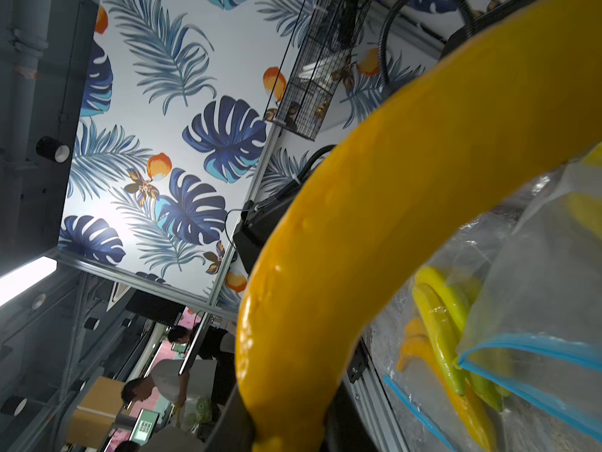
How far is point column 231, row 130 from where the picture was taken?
~76.9cm.
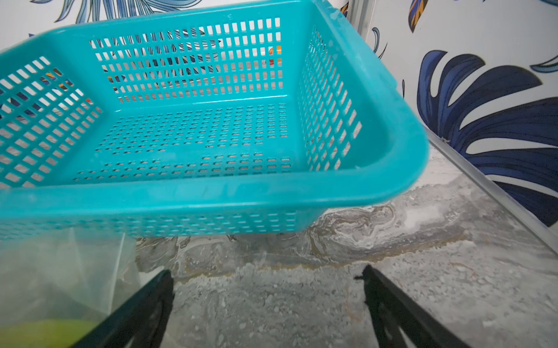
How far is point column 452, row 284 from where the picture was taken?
~13.5cm.
